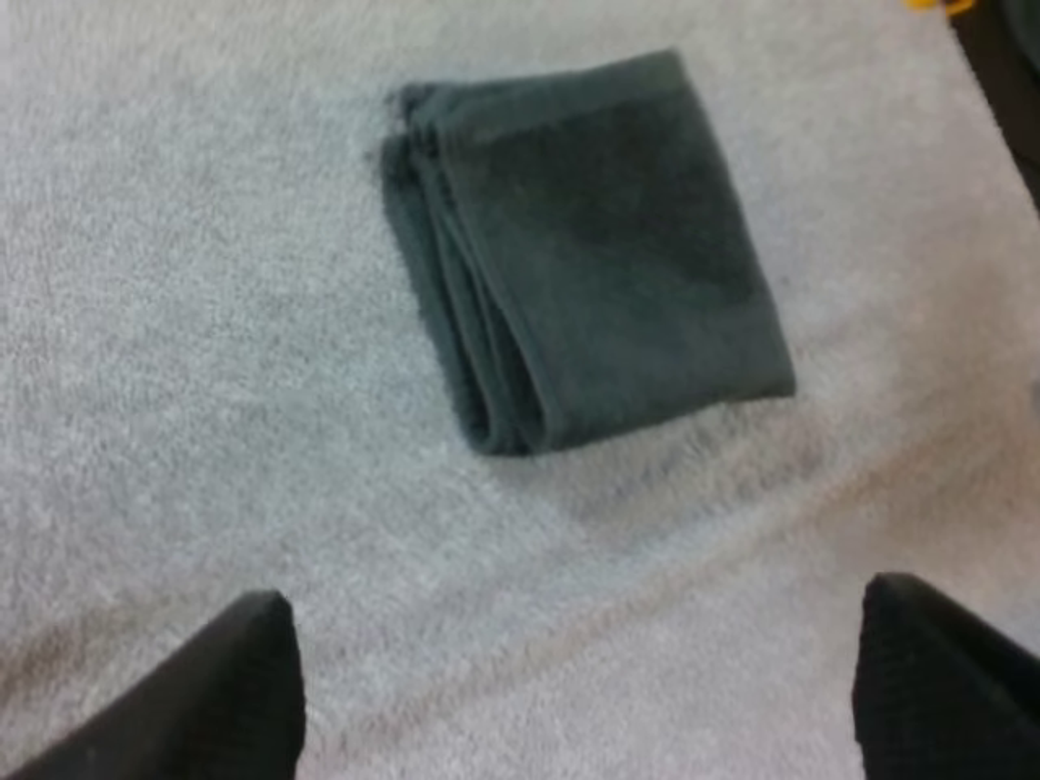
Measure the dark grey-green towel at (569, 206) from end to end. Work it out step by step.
Physical size ≈ 14.7 cm
Edges: (538, 77), (623, 431)
Apparent size = √((623 − 538)² + (431 − 77)²) = 364 px
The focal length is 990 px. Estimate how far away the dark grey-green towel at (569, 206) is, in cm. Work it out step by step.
Depth = focal length × physical size ÷ apparent size = 990 × 14.7 ÷ 364 = 40.0 cm
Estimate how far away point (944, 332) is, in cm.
51.2
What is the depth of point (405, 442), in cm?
33.5
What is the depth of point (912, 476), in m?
0.467
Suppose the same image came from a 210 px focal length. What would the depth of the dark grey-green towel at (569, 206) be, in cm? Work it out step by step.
Depth = focal length × physical size ÷ apparent size = 210 × 14.7 ÷ 364 = 8.5 cm
